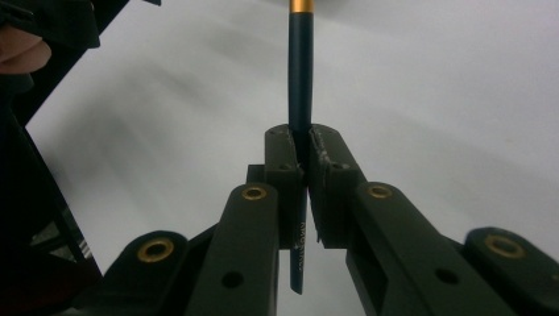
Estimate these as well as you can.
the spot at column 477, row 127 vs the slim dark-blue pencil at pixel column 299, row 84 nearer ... slim dark-blue pencil at pixel column 299, row 84
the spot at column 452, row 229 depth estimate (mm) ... 142
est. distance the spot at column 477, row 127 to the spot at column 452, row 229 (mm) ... 58
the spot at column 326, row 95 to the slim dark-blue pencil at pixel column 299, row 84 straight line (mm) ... 113
